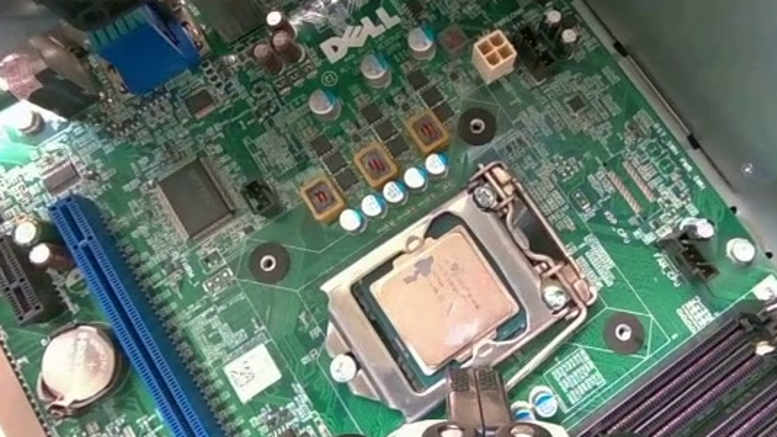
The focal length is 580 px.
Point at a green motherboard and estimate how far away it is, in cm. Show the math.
Pixel: (613, 181)
Edge pixels: (178, 349), (610, 45)
Span in pixels = √((610 − 178)² + (349 − 45)²) = 528 px
True span ≈ 16.1 cm
Distance = focal length × true span ÷ span in pixels = 580 × 16.1 ÷ 528 = 17.7 cm
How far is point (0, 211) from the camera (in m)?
0.171
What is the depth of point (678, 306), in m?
0.170
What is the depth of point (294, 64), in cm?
18.2
